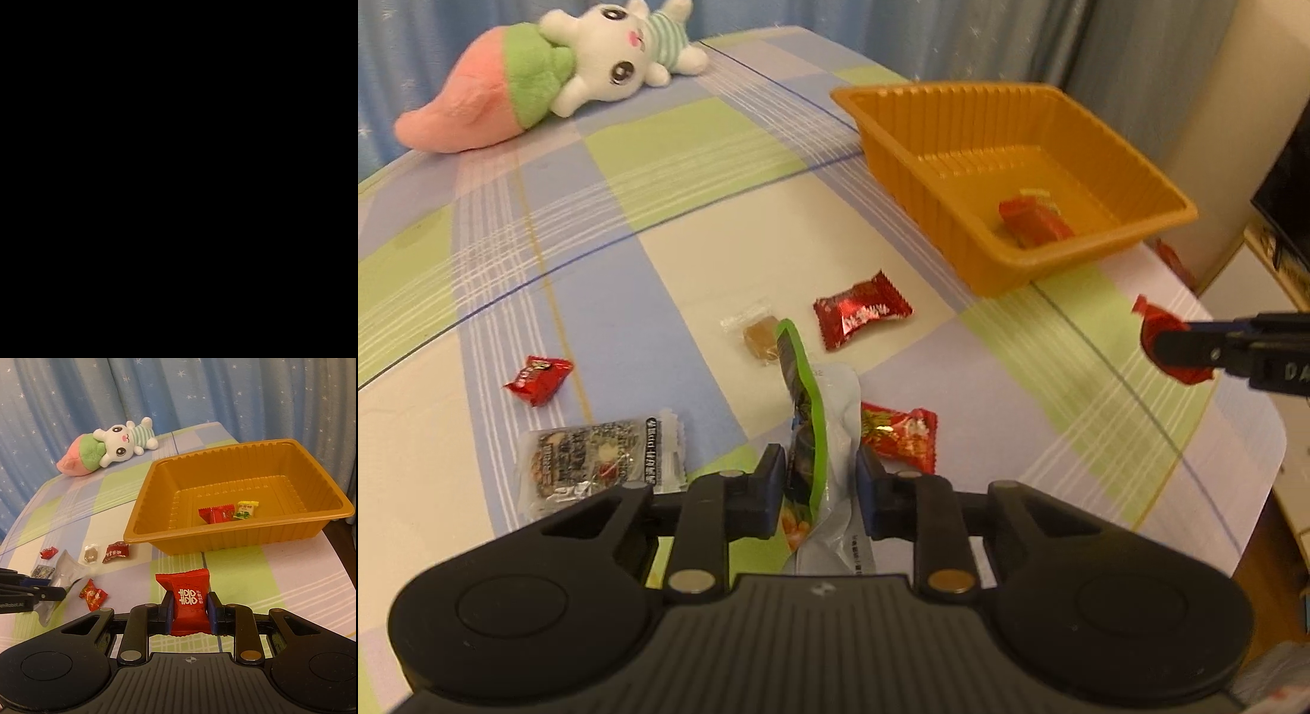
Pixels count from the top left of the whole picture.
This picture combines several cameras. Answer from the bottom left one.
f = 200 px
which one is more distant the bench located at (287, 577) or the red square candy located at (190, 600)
The bench lies farther out.

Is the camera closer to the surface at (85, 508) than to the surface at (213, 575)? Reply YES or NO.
NO

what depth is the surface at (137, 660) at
The depth is 0.053 meters.

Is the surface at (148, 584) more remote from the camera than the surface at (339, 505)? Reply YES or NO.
YES

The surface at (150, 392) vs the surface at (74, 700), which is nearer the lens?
The surface at (74, 700) is in front.

